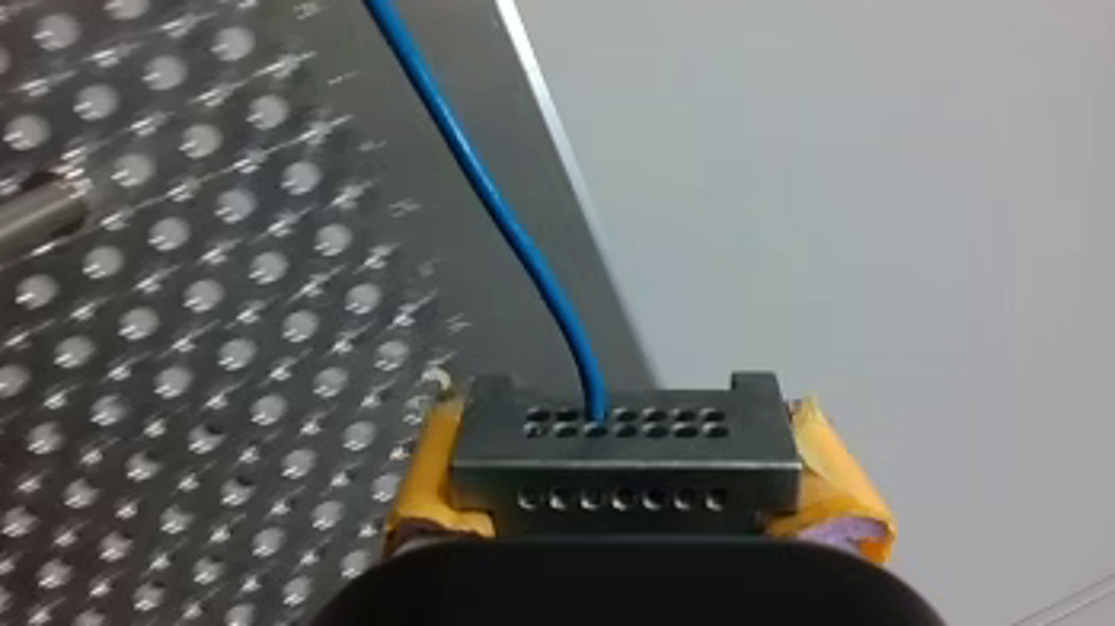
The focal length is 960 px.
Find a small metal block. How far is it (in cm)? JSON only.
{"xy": [685, 467], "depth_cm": 11.1}
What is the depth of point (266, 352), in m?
0.29
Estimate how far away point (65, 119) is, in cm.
26.4
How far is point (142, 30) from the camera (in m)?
0.26
